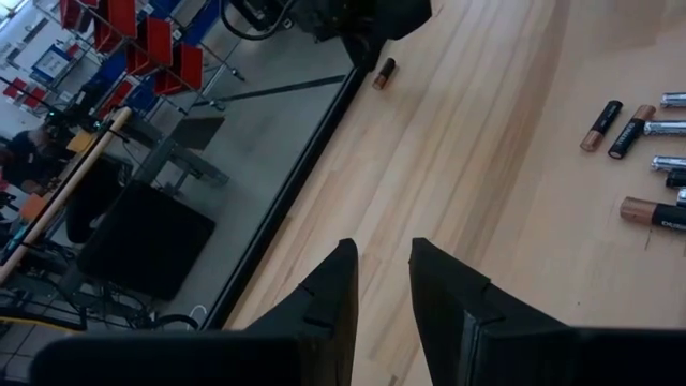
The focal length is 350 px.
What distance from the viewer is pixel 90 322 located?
2396 mm

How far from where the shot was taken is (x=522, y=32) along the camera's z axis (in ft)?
1.221

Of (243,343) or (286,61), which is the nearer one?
(243,343)

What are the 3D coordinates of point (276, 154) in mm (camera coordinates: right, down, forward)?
(-484, -287, 2425)

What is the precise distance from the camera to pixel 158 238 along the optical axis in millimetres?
2169

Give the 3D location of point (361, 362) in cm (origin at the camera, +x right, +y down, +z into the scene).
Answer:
(1.4, 13.8, 28.7)

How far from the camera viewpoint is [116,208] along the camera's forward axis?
201.8 cm

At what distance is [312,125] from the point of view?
2318mm

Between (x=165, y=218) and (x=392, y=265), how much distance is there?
2.226 meters

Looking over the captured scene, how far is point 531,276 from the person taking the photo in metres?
0.242

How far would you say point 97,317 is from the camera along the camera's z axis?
2340mm

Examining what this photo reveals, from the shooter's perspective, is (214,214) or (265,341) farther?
(214,214)

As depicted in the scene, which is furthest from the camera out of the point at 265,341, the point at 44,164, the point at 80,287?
the point at 44,164

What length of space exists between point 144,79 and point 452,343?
15.919 feet

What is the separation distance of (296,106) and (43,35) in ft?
12.959

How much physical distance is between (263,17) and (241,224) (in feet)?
8.896

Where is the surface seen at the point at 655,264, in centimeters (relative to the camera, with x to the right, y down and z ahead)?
(18.4, 4.0, 20.4)

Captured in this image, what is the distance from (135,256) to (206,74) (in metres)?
2.593

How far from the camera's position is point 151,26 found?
3.189 m

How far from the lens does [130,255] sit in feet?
6.788

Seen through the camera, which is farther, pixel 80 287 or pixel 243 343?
pixel 80 287

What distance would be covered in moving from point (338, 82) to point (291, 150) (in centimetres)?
58.8

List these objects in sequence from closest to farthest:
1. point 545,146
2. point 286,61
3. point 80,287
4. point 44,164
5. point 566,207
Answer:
1. point 566,207
2. point 545,146
3. point 80,287
4. point 44,164
5. point 286,61
